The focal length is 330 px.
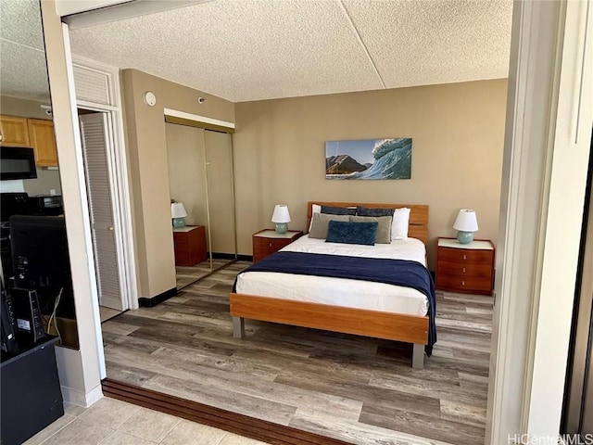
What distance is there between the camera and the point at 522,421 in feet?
4.57

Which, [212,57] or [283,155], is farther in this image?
[283,155]

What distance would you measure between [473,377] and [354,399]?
913 mm

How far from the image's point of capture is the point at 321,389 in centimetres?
233

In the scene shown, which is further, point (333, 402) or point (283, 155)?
point (283, 155)

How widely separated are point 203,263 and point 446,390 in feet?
13.0

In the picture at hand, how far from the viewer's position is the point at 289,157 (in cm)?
500

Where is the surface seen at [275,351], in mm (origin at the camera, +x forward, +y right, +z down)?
(2838, -177, 1095)

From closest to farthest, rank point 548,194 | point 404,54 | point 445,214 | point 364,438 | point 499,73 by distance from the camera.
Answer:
1. point 548,194
2. point 364,438
3. point 404,54
4. point 499,73
5. point 445,214

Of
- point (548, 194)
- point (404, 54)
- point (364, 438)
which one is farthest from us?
point (404, 54)

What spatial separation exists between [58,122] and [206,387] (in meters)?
1.98

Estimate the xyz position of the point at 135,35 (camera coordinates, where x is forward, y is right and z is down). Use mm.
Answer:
(2547, -1222, -1419)

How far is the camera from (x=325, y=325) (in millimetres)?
2729

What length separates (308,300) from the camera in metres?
2.77

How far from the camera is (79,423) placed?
81.7 inches

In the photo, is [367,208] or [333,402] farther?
[367,208]

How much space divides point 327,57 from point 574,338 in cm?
277

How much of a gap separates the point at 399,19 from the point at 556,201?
5.76ft

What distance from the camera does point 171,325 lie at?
3.34m

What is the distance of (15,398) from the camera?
1.87m

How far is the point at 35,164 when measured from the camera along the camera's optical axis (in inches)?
82.4

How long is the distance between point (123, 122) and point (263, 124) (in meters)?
2.09

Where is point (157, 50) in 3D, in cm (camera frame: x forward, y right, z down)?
(288, -120, -148)
